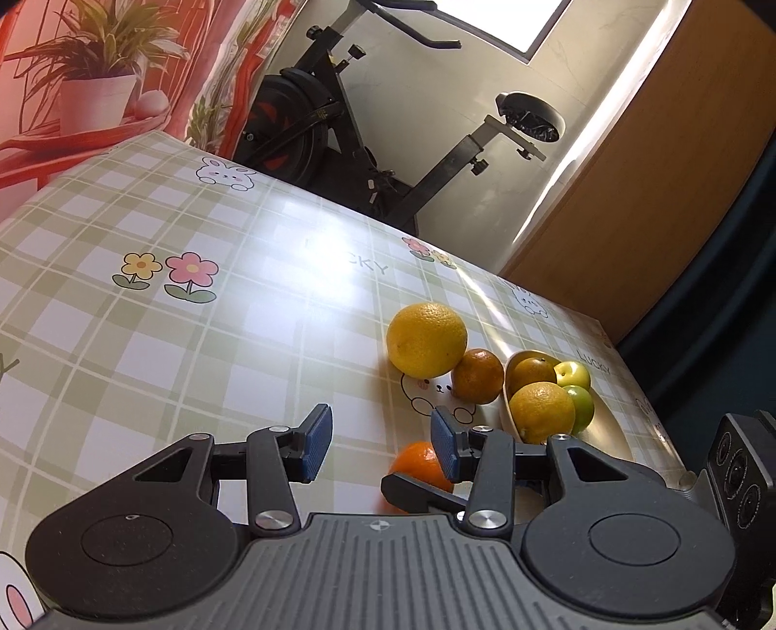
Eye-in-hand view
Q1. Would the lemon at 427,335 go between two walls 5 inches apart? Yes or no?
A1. Yes.

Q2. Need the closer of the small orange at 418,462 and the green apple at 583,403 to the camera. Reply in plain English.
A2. The closer one is the small orange.

